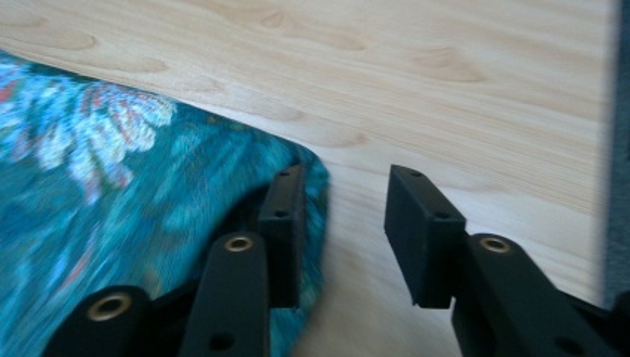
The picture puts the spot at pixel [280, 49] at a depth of 7 inches.
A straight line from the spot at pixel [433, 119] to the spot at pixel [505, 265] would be 4 inches long.
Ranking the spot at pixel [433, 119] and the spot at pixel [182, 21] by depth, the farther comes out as the spot at pixel [182, 21].
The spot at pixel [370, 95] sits 7 inches from the camera.
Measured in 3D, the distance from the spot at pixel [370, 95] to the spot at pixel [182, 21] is 5 inches.
